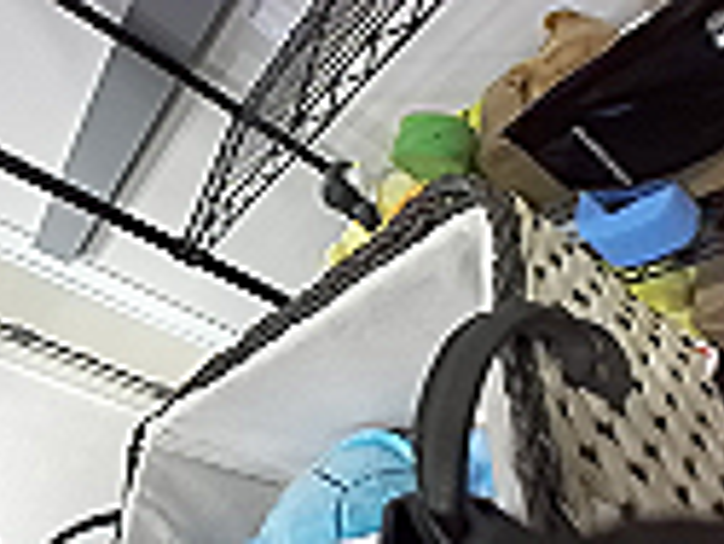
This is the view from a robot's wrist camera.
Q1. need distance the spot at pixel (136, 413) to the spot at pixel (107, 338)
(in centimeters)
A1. 49.9 cm

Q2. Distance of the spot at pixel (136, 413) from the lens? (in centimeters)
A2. 288.9 cm

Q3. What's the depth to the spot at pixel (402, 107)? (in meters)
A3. 0.936 m

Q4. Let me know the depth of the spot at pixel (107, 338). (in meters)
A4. 2.717 m

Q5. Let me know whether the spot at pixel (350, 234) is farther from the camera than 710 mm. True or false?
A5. True

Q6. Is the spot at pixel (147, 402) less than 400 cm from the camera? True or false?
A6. True

